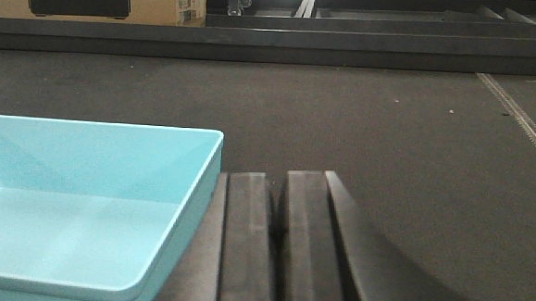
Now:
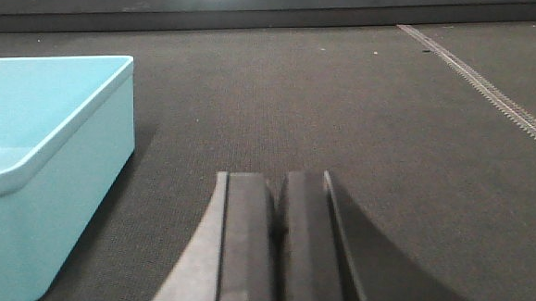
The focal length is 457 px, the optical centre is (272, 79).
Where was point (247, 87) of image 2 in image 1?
[320, 144]
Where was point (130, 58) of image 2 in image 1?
[221, 135]
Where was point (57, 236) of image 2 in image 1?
out of view
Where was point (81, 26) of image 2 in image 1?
[169, 53]
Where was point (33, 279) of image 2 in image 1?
out of view
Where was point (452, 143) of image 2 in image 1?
[524, 244]
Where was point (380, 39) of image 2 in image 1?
[456, 92]
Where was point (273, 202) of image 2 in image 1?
on the gripper
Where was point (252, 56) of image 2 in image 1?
[325, 104]
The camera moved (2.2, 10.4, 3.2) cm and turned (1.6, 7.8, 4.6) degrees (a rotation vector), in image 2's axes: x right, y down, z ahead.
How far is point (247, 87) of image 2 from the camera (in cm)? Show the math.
In image 1: (320, 144)
Lens distortion: small
Corrected for the turn = (320, 144) rotated by (-1.6, -7.8, -4.6) degrees = (263, 155)
Disparity in y = 155 - 87 = 68 px
Pixels from centre = 155 - 79 = 76 px
Depth = (focal length · move down - pixels from centre · move ahead) / disparity = (457 · 10.4 - 76 · 3.2) / 68 = (4752.8 - 243.2) / 68 = 4509.6 / 68 = 66.3 cm
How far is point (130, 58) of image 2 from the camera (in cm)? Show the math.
In image 1: (221, 135)
Lens distortion: small
Corrected for the turn = (221, 135) rotated by (-1.6, -7.8, -4.6) degrees = (162, 156)
Disparity in y = 156 - 58 = 98 px
Pixels from centre = 156 - 79 = 77 px
Depth = (focal length · move down - pixels from centre · move ahead) / disparity = (457 · 10.4 - 77 · 3.2) / 98 = (4752.8 - 246.4) / 98 = 4506.4 / 98 = 46.0 cm
